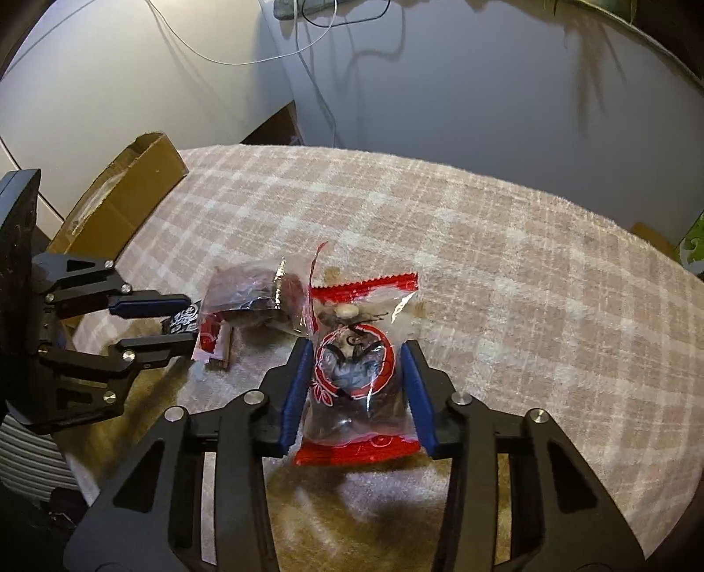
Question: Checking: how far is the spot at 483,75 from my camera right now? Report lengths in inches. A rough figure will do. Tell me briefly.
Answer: Close to 15 inches.

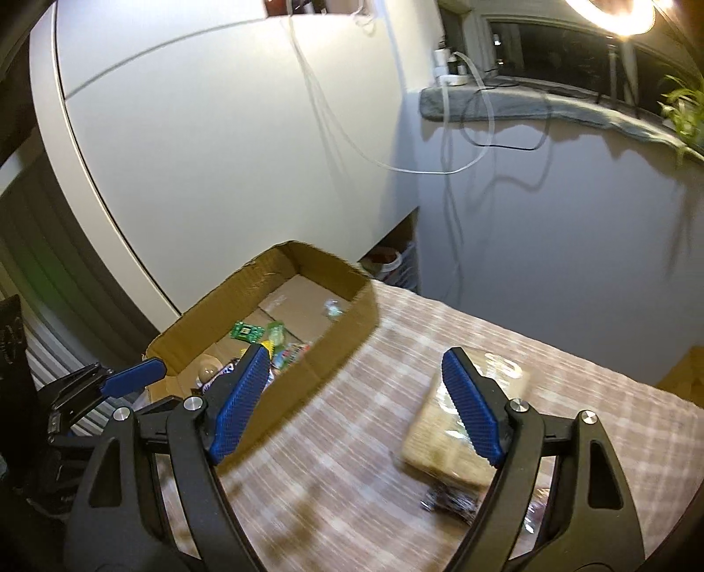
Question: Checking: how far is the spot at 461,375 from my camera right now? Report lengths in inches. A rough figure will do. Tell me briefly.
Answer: Close to 4 inches.

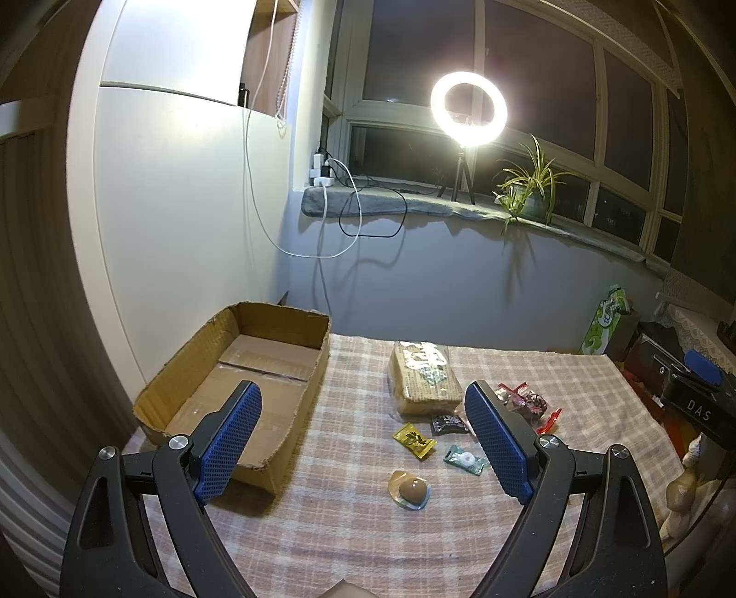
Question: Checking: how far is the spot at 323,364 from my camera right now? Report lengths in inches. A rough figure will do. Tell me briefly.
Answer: Close to 14 inches.

